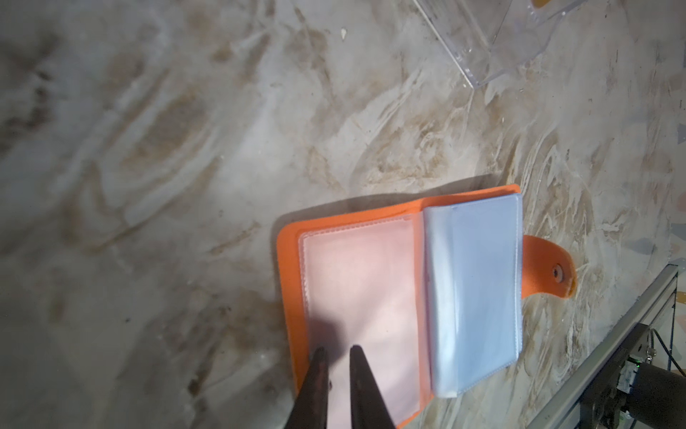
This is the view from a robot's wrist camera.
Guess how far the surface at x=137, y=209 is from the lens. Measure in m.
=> ~0.070 meters
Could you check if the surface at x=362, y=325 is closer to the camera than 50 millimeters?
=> no
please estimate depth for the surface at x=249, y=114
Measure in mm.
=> ~82 millimeters
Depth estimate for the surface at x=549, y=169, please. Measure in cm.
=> ~18.5 centimeters
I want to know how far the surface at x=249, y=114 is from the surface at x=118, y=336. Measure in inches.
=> ~3.0 inches
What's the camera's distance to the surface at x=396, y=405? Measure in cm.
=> ~11.7 centimeters
